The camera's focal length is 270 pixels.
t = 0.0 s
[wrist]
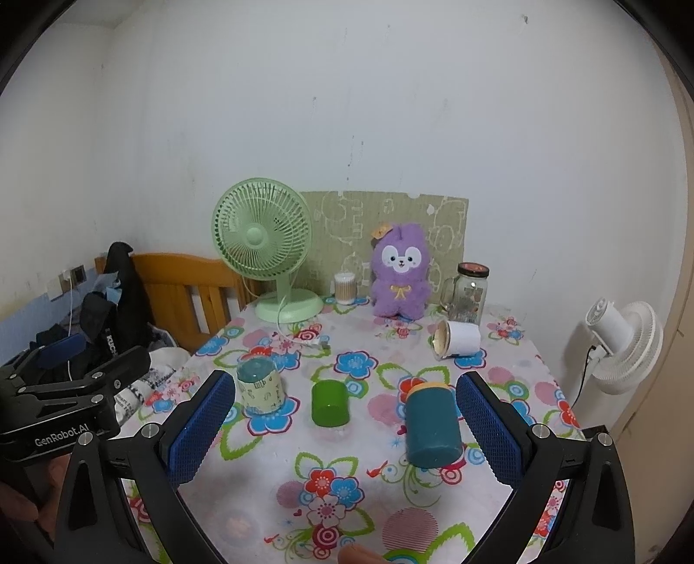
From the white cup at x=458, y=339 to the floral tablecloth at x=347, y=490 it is 31.1 cm.
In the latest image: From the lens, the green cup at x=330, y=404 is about 31.9 cm away.
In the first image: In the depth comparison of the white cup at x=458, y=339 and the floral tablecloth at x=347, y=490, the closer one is the floral tablecloth.
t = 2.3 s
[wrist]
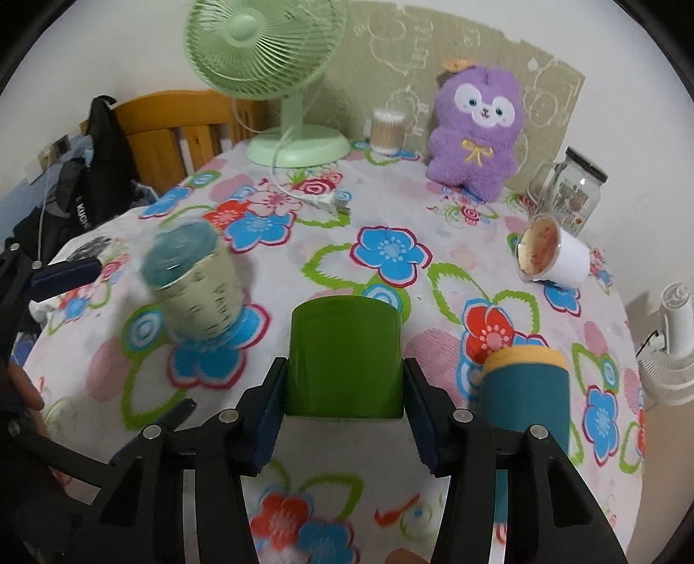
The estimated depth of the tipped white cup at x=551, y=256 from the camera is 21.3 cm.
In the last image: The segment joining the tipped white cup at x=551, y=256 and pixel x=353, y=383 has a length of 25.3 cm.
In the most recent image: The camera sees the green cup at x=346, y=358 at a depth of 9.4 cm.
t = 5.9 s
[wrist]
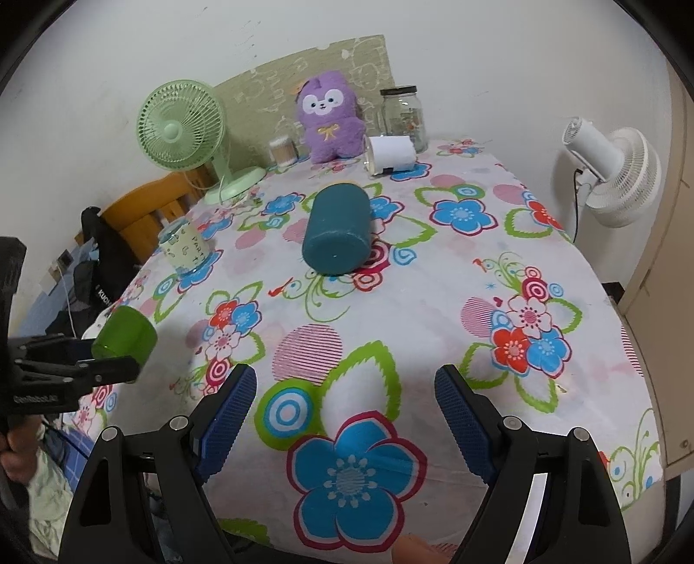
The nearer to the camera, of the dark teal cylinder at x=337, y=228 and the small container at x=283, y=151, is the dark teal cylinder.
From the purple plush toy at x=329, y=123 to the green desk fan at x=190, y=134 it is 29.0 cm.
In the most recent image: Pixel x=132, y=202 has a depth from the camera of 68.5 cm.
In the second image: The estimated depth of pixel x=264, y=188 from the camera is 30.7 cm.
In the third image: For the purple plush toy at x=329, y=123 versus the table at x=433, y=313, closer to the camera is the table.
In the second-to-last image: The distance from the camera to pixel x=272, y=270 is 22.5 cm.
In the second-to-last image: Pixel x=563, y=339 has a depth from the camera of 20.2 cm.
